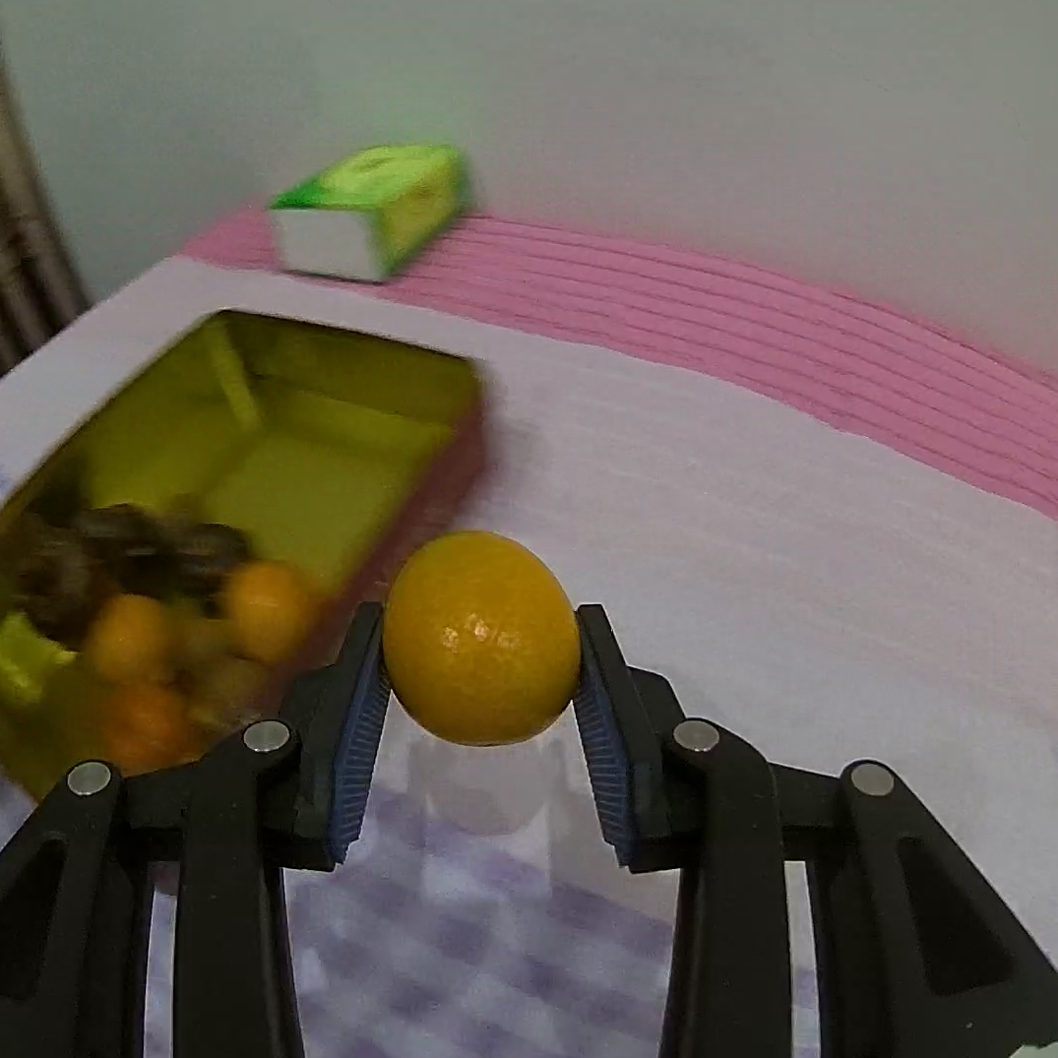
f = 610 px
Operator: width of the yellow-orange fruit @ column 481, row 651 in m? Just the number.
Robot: 0.034
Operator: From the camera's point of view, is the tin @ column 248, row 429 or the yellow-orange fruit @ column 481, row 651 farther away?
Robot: tin
